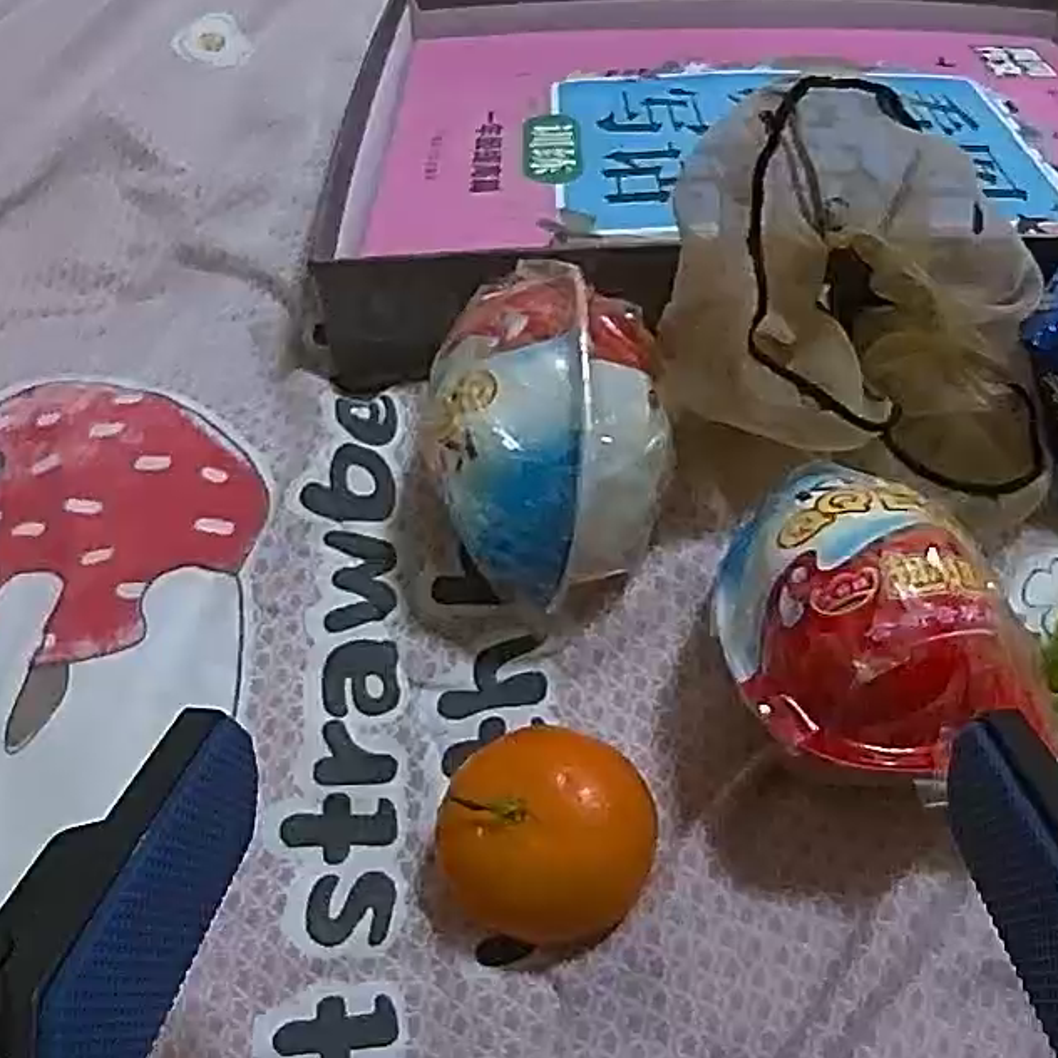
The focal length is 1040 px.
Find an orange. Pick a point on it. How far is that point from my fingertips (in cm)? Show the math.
Where the fingertips would meet: pixel (610, 713), depth ≈ 13.1 cm
Orange: pixel (548, 819), depth ≈ 16.1 cm
Ahead = object depth − fingertip depth = 16.1 − 13.1 = 3.0 cm
Right of the fingertips ≈ -1.0 cm
Down from the fingertips ≈ 2.7 cm
Total distance = √(ahead² + right² + down²) = √(3.0² + (-1.0)² + 2.7²) = 4.2 cm
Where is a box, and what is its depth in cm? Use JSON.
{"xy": [529, 109], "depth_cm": 36.1}
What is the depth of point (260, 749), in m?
0.19
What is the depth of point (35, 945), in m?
0.07
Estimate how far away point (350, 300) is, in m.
0.24
